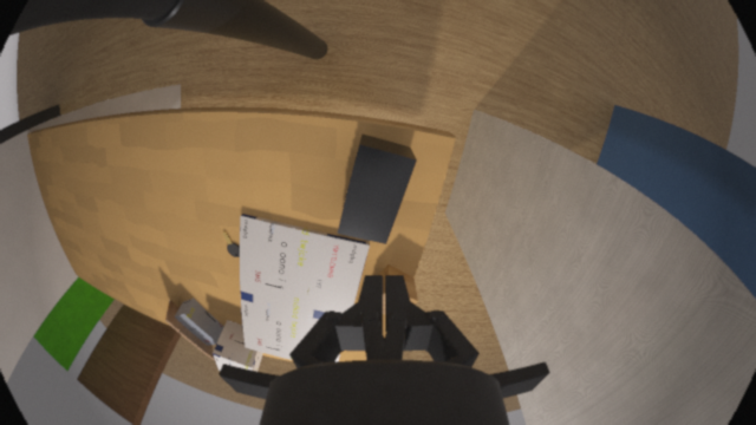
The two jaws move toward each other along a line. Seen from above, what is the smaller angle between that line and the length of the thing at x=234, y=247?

about 89 deg

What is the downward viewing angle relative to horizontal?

about 61 deg

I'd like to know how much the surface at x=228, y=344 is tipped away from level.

about 90 deg

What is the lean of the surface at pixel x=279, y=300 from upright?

about 79 deg

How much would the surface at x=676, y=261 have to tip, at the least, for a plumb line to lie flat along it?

about 0 deg

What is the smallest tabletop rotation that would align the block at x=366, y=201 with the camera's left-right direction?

about 74 deg

